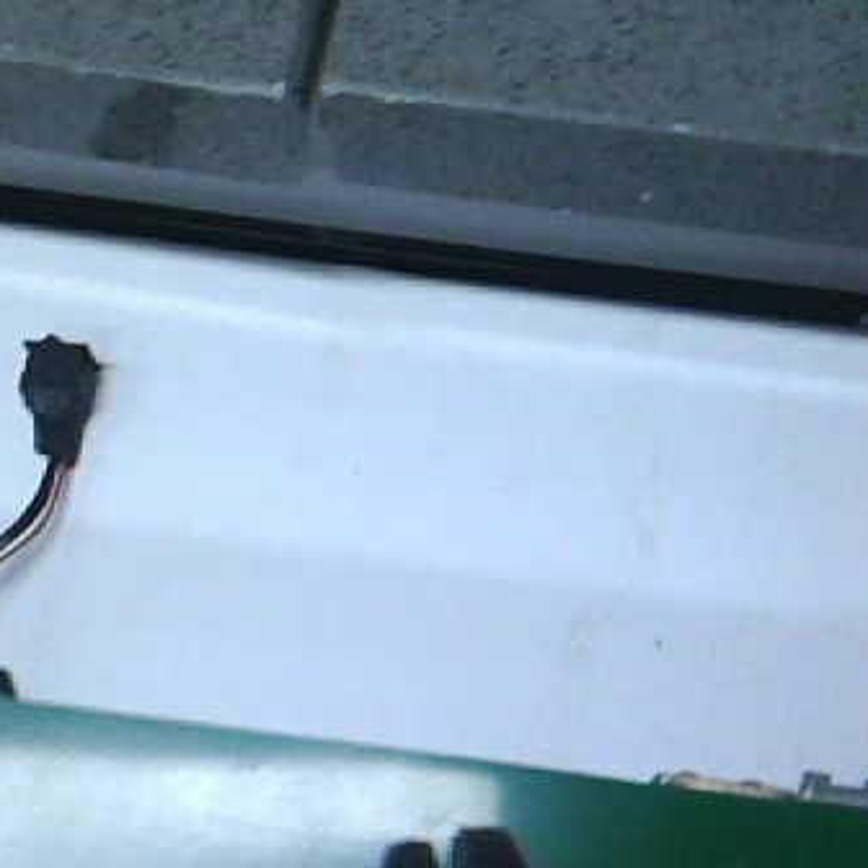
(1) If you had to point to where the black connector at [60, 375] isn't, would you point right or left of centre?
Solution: right
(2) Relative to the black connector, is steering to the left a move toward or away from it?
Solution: toward
